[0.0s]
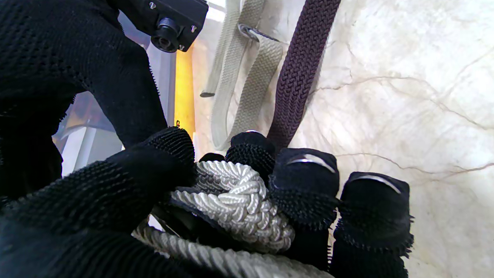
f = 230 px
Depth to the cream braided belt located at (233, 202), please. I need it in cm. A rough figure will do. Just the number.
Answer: 7
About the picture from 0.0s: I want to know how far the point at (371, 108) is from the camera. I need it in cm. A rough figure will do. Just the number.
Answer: 18
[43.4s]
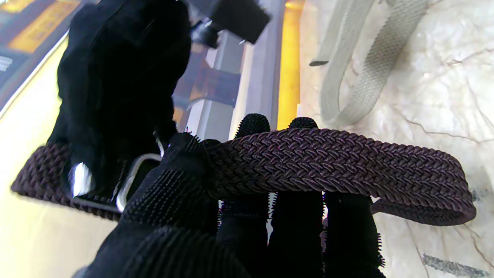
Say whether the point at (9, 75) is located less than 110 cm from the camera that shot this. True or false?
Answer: true
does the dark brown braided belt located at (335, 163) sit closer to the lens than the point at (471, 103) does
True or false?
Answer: true
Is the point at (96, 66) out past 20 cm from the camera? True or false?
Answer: false
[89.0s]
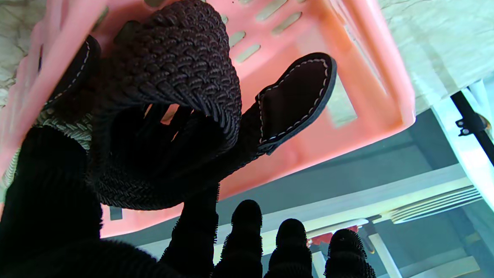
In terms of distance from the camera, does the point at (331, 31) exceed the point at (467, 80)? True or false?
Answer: false
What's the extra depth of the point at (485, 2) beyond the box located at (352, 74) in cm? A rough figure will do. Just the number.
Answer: 5
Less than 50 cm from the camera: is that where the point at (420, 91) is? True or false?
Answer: true
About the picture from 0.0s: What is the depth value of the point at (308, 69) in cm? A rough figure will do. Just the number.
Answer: 22
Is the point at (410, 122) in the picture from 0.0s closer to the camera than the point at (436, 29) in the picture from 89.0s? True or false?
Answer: true
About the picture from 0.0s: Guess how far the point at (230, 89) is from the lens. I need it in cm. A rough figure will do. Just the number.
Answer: 42
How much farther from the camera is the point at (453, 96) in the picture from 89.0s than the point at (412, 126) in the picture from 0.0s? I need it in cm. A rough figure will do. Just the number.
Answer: 34
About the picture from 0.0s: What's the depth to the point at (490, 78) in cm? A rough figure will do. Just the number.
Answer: 12
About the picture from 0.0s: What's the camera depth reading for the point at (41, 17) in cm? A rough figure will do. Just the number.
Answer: 8
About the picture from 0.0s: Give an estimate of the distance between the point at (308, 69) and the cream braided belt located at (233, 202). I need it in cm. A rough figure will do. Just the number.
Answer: 17
